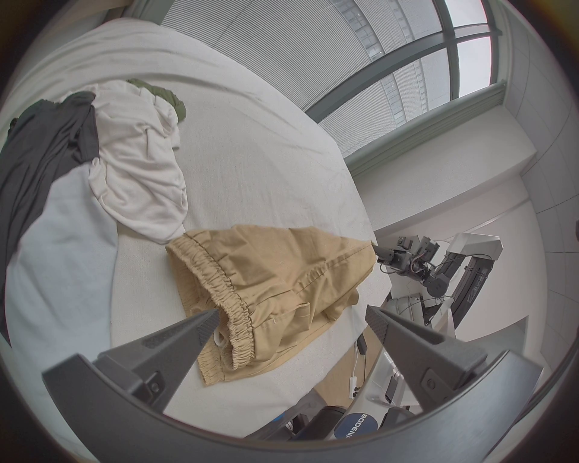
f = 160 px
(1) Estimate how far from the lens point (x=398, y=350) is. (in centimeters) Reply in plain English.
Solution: Point (x=398, y=350) sits 5.2 centimeters from the camera.
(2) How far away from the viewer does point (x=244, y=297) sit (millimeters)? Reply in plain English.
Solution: Measured from the camera, point (x=244, y=297) is 170 millimeters away.
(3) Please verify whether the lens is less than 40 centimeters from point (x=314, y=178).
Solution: No.
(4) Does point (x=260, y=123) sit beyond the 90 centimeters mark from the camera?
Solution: No.
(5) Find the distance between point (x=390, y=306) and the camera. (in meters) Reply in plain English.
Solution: Relative to the camera, point (x=390, y=306) sits at a depth of 2.059 meters.
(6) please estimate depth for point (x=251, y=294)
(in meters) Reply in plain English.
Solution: The depth of point (x=251, y=294) is 0.180 meters.
